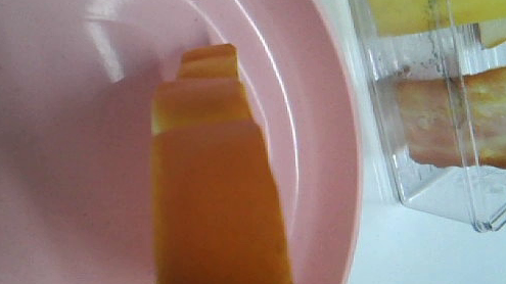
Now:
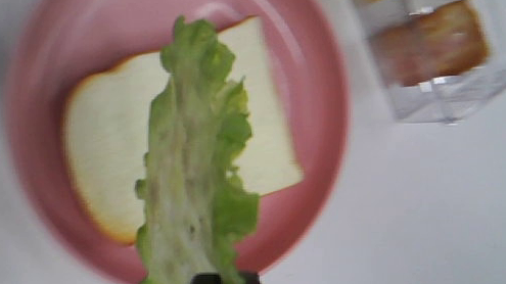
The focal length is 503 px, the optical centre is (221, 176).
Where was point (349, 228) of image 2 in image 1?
out of view
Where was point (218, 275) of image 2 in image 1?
on the gripper
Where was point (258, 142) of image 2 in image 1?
hidden
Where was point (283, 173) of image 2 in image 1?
out of view
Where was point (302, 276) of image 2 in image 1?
out of view
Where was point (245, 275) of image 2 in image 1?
on the gripper
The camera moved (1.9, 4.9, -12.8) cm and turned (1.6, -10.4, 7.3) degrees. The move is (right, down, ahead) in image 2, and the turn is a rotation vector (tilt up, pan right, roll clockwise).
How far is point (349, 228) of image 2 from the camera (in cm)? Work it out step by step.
In image 1: out of view, so can't triangulate
Depth ≈ 37.2 cm
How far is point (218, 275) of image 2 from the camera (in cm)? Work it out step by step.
In image 1: it moves with the camera, so can't triangulate
Depth ≈ 11.4 cm
